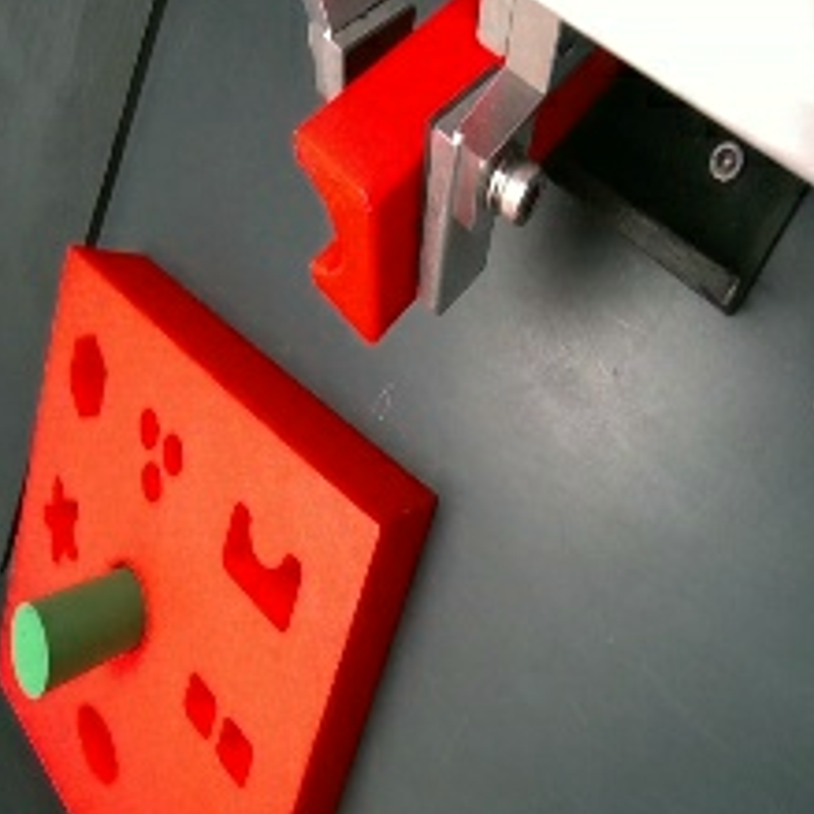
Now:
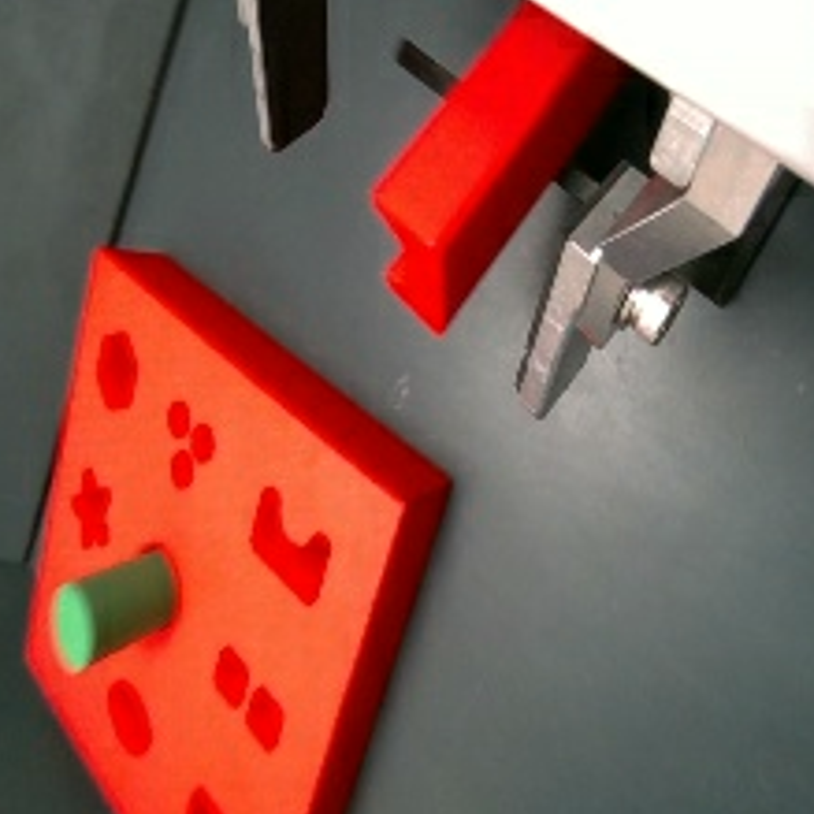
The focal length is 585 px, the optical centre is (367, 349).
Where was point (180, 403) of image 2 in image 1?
[150, 411]
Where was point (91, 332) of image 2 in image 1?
[61, 335]
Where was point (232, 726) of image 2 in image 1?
[202, 758]
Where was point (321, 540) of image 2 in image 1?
[293, 562]
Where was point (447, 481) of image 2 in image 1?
[433, 499]
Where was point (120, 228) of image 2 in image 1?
[99, 228]
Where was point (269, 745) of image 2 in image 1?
[240, 780]
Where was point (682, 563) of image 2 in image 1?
[683, 594]
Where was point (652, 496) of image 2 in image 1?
[651, 520]
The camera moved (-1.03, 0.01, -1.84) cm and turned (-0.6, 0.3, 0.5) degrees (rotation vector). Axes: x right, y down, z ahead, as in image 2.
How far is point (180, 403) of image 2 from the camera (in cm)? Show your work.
In image 1: (150, 411)
Lens distortion: small, but non-square pixels can throw off triangulation
Depth ≈ 31.5 cm
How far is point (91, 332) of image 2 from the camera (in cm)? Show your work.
In image 1: (61, 335)
Lens distortion: small
Corrected for the turn = (61, 335) rotated by (0.6, -0.3, -0.5) degrees = (57, 332)
Shift in x = 57 − 91 = -34 px
Pixels from centre = 57 − 367 = -310 px
Depth = (focal length × move right − pixels from centre × move ahead) / shift = (585 × (-1.03) − (-310) × (-1.84)) / (-34) = (-602.55 − 570.4) / (-34) = -1172.95 / (-34) = 34.5 cm
